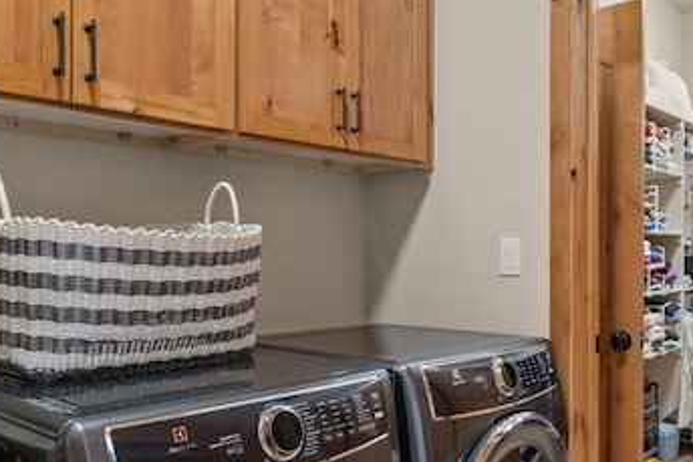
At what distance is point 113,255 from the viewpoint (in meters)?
1.39

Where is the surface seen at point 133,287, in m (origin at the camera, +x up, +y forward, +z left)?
(-0.11, 1.42, 0.41)

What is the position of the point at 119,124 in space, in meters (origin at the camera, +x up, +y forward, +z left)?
(0.25, 1.76, 0.53)

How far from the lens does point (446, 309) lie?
7.48 feet

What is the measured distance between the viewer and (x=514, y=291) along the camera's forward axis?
2.11m

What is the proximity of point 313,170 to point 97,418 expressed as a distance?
4.74ft

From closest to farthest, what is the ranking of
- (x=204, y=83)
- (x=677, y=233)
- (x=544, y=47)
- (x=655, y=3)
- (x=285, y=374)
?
(x=285, y=374)
(x=204, y=83)
(x=544, y=47)
(x=677, y=233)
(x=655, y=3)

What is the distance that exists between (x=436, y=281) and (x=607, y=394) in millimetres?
654

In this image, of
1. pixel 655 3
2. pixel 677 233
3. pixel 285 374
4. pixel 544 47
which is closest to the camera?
pixel 285 374

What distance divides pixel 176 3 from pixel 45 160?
0.51 meters

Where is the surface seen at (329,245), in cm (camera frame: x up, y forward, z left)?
(-5, 243, 5)

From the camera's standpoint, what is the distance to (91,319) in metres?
1.38

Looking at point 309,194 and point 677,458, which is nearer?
point 309,194

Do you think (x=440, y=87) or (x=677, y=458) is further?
(x=677, y=458)

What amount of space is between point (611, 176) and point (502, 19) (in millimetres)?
608

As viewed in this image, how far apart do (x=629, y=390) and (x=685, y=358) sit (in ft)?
6.50

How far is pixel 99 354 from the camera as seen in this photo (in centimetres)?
140

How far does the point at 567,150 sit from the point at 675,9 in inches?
148

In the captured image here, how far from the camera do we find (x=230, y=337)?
1.64 metres

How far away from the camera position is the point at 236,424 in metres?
1.16

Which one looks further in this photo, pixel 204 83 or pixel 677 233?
pixel 677 233

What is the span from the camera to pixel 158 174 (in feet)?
6.62

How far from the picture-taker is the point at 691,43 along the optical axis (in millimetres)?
5105
